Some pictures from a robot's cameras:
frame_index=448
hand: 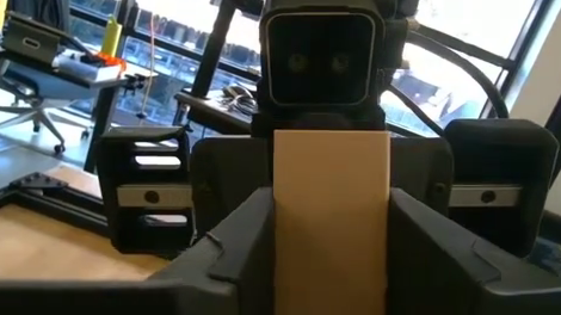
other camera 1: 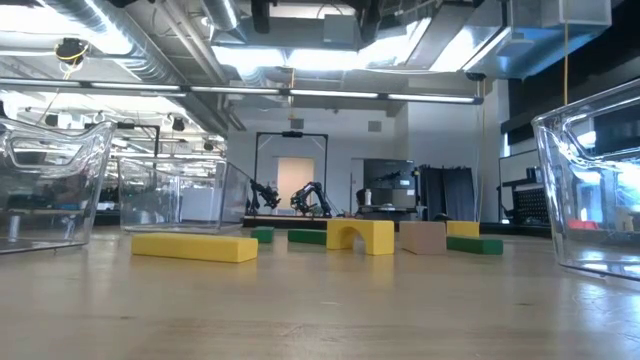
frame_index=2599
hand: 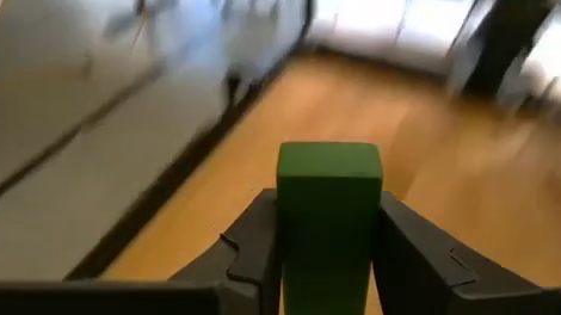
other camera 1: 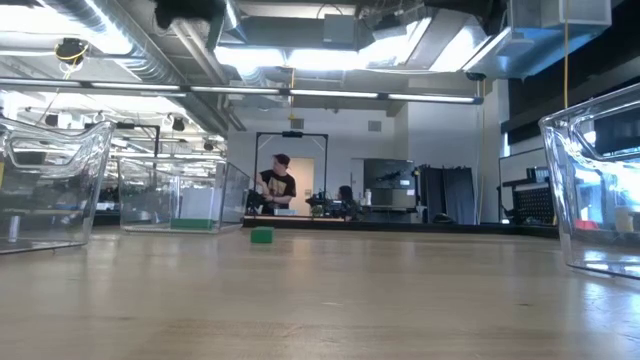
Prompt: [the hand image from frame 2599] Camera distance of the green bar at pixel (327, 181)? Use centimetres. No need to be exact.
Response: 9 centimetres

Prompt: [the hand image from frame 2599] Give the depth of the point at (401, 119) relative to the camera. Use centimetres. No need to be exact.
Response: 65 centimetres

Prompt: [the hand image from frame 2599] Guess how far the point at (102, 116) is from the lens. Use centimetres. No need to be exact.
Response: 213 centimetres

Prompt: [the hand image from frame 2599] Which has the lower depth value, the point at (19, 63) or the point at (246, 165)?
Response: the point at (246, 165)

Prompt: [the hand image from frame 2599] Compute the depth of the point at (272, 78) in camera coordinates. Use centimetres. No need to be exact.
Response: 74 centimetres

